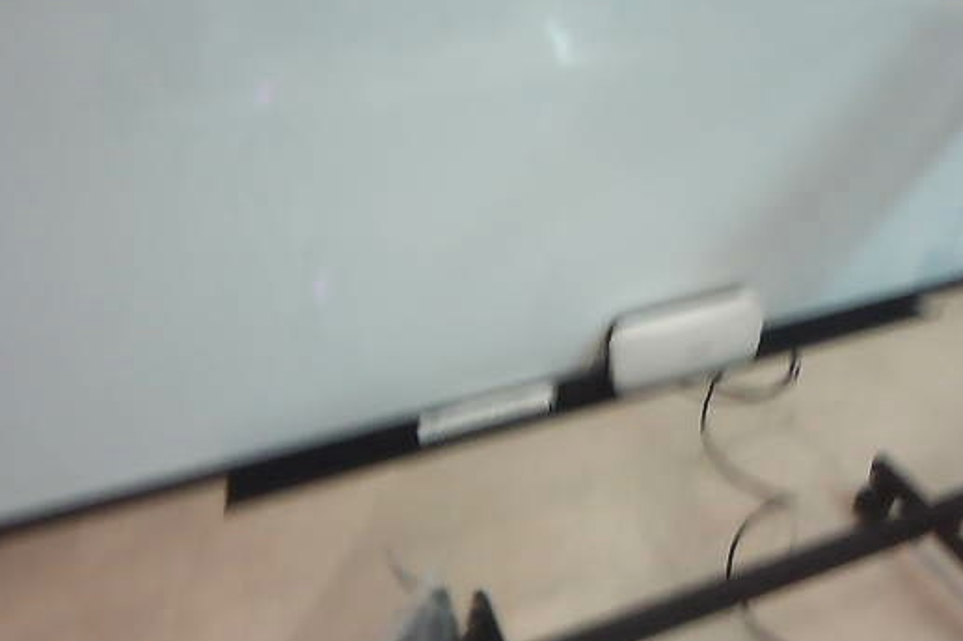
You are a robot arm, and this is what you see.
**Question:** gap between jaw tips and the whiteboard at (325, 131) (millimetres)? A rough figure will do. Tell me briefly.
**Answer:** The whiteboard is 445 mm away.

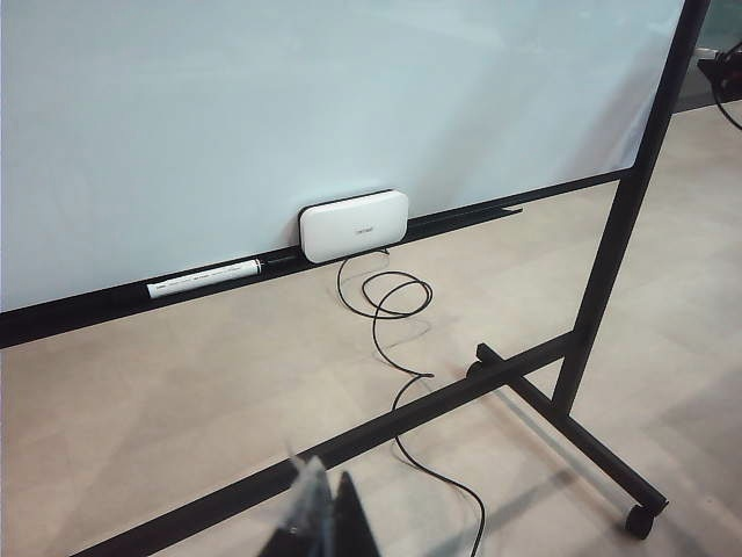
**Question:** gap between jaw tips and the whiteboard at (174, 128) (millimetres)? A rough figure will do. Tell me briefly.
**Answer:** The whiteboard is 430 mm away.

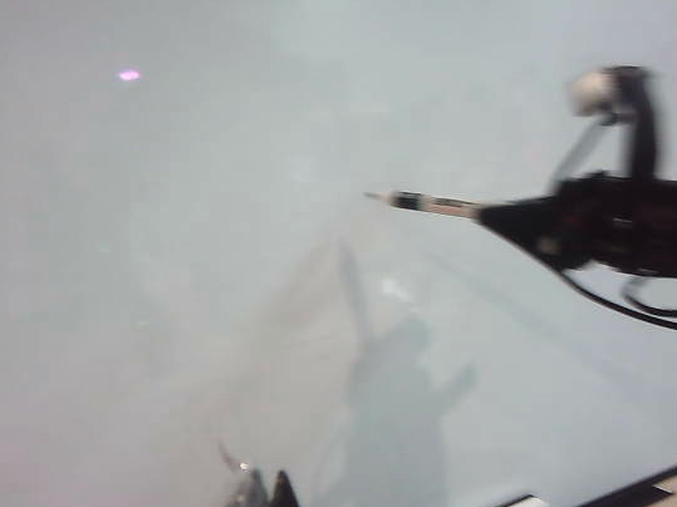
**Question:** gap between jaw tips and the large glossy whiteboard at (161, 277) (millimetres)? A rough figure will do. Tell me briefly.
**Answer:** The large glossy whiteboard is 437 mm away.

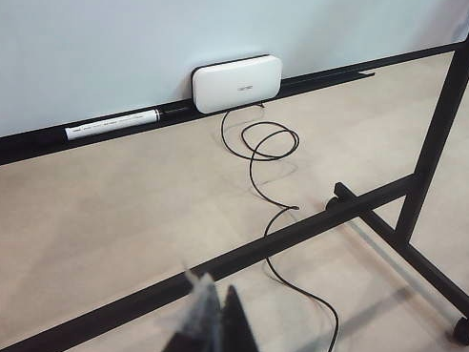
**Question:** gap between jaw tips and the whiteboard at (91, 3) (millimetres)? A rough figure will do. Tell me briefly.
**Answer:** The whiteboard is 431 mm away.

